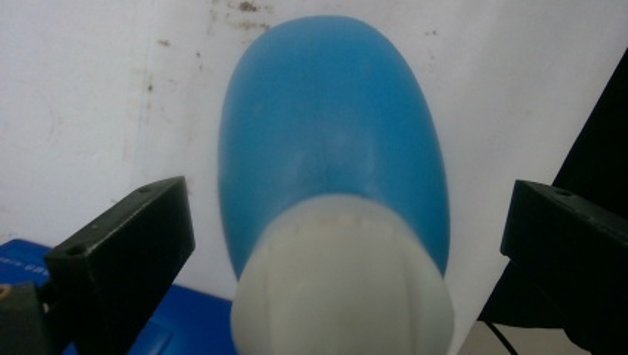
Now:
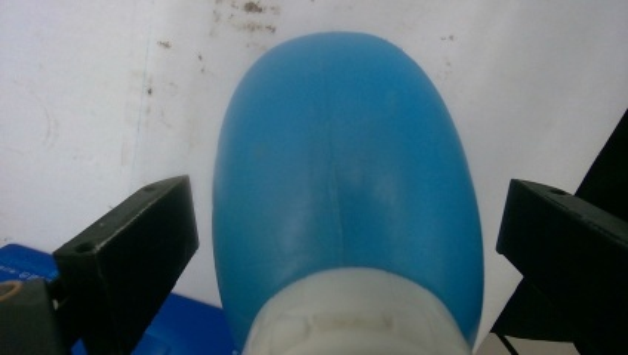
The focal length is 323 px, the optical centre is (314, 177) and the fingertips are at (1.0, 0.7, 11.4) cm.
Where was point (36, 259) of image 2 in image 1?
[40, 253]
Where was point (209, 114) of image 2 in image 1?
[207, 109]
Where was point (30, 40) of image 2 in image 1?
[35, 41]
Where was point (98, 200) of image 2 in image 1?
[101, 194]
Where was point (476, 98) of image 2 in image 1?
[459, 89]
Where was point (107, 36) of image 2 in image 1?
[109, 35]
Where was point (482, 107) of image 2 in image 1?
[464, 98]
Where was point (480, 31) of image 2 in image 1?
[462, 27]
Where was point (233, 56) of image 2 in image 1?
[229, 53]
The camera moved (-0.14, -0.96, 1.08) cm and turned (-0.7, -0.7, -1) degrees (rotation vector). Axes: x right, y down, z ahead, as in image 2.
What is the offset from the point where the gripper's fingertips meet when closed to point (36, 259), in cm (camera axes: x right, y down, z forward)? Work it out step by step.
In image 1: (40, 253)
Lens distortion: small
Corrected for the turn = (40, 253) rotated by (0.7, 0.7, 1) degrees = (46, 243)
Disparity in y = 243 - 259 = -16 px
Pixels from centre = 243 - 177 = 66 px
Depth = (focal length * move down - pixels from centre * move ahead) / disparity = (323 * (-0.96) - 66 * 1.08) / (-16) = (-310.08 - 71.28) / (-16) = -381.36 / (-16) = 23.8 cm
Right of the camera: about -20.7 cm
Down from the camera: about 6.1 cm
From the fingertips = (right, down, depth) - fingertips = (-20.7, 6.1, 23.8) - (1.0, 0.7, 11.4) = (-21.7, 5.4, 12.4) cm
If I closed now, would that point be between the fingertips? no
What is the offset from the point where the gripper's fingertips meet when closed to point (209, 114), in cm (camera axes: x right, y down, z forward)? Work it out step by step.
In image 1: (207, 109)
Lens distortion: small
Corrected for the turn = (207, 109) rotated by (0.7, 0.7, 1) degrees = (212, 103)
Disparity in y = 103 - 114 = -11 px
Pixels from centre = 103 - 177 = -74 px
Depth = (focal length * move down - pixels from centre * move ahead) / disparity = (323 * (-0.96) - (-74) * 1.08) / (-11) = (-310.08 - (-79.92)) / (-11) = -230.16 / (-11) = 20.9 cm
Right of the camera = (x - centre x) * depth / focal length = (209 - 314) * 20.9 / 323 = -6.8 cm
Down from the camera = (y - centre y) * depth / focal length = (114 - 177) * 20.9 / 323 = -4.1 cm
From the fingertips = (right, down, depth) - fingertips = (-6.8, -4.1, 20.9) - (1.0, 0.7, 11.4) = (-7.8, -4.8, 9.5) cm
If I closed now, would that point be between the fingertips? no
